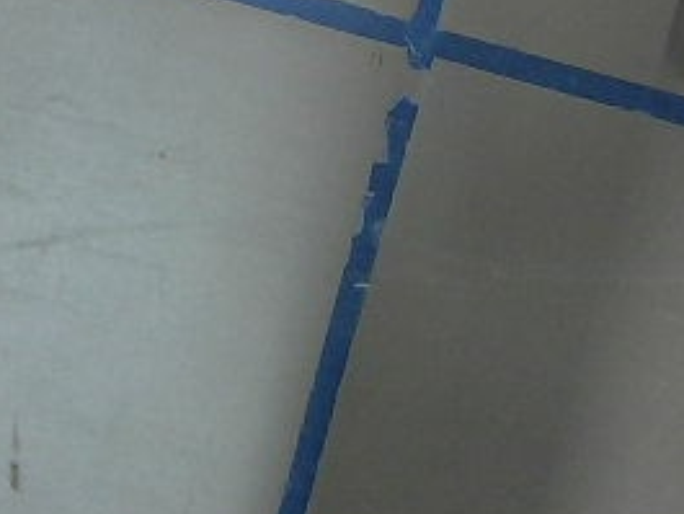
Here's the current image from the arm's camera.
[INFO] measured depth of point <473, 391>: 44.7 cm
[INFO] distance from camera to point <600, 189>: 43.2 cm
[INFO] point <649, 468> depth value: 45.4 cm
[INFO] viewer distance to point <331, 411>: 44.9 cm
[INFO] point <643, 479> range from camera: 45.5 cm
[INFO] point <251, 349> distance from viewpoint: 44.4 cm
